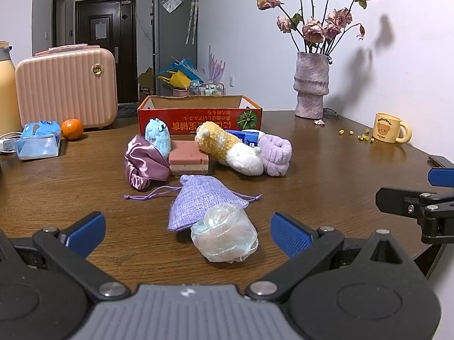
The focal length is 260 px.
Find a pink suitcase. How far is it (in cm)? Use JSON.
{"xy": [68, 82], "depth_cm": 66.5}
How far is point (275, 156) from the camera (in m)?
0.442
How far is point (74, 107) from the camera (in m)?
0.694
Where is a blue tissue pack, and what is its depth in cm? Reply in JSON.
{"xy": [38, 141], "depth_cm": 52.2}
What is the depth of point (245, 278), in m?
0.242
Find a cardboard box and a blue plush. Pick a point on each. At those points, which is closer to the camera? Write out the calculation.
Cardboard box: at (183, 115), depth ≈ 67.1 cm
Blue plush: at (156, 135), depth ≈ 47.9 cm
Compare the depths: 47.9 < 67.1
Closer: blue plush
